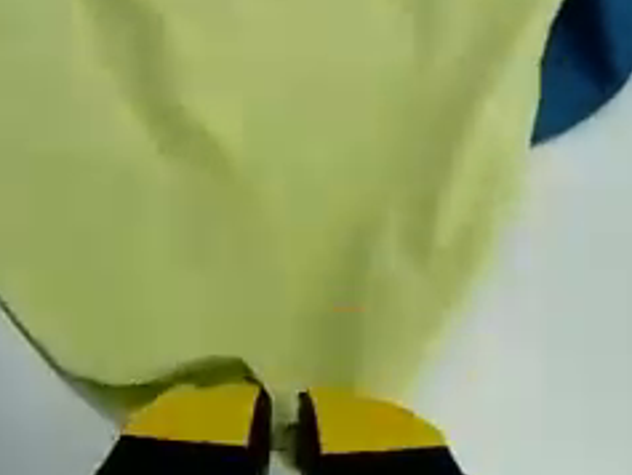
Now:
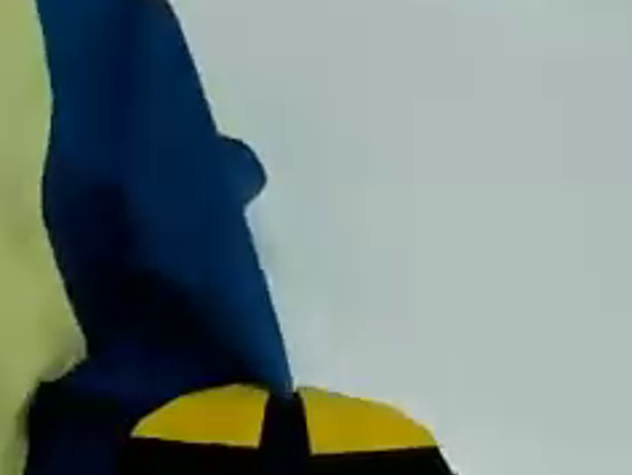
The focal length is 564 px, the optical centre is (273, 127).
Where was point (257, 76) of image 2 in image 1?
out of view
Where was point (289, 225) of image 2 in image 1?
out of view
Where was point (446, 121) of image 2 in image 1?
out of view
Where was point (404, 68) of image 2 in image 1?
out of view
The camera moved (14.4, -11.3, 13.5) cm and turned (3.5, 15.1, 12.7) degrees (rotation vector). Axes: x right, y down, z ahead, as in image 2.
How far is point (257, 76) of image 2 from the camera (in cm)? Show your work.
Match in image 1: out of view, so can't triangulate
Depth by eye ≈ 21.5 cm
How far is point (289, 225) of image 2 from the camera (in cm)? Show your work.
Match in image 1: out of view, so can't triangulate
Depth by eye ≈ 17.4 cm
